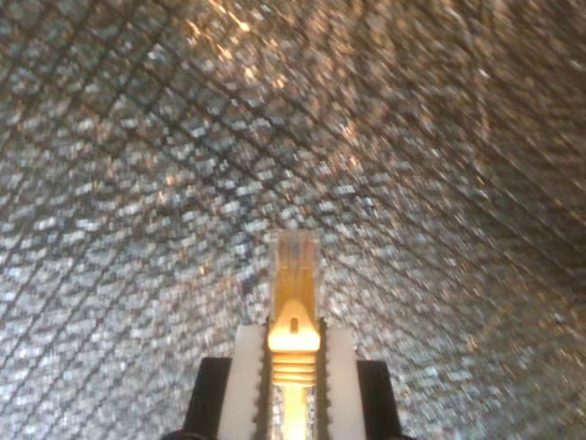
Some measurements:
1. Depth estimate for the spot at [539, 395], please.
~24.2cm.
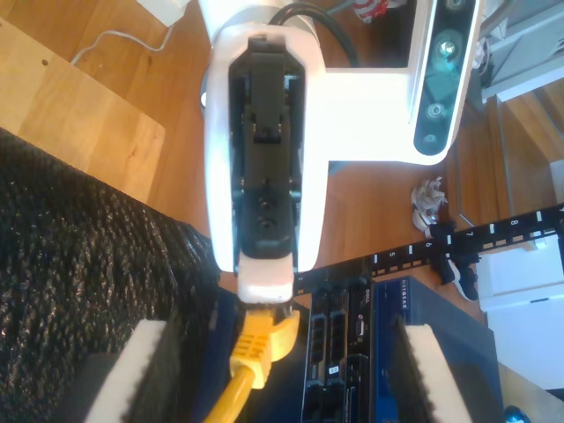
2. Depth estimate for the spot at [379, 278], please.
~60.2cm.
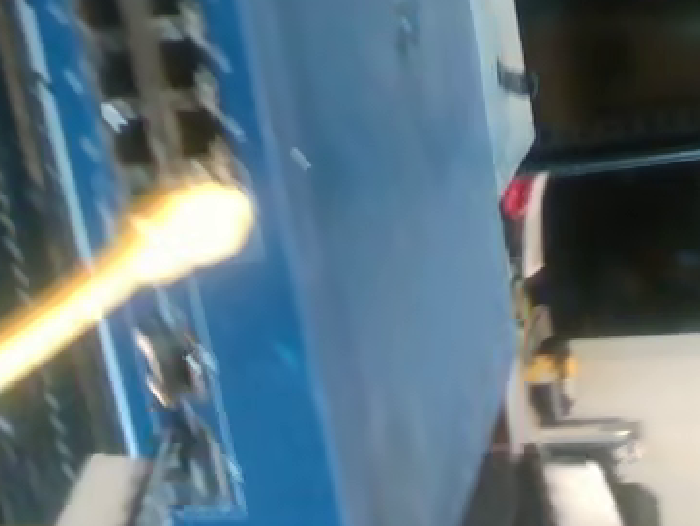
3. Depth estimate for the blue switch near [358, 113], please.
~27.7cm.
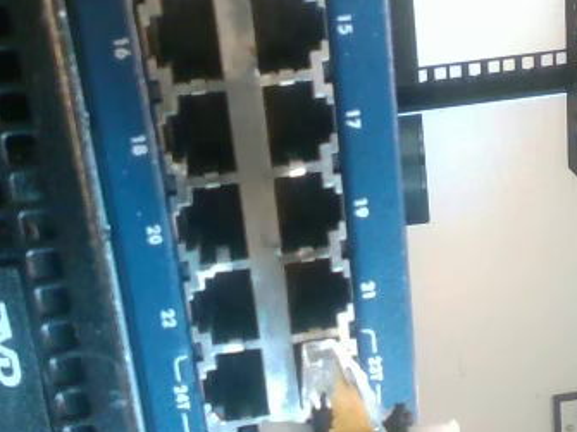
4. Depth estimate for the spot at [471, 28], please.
~270.5cm.
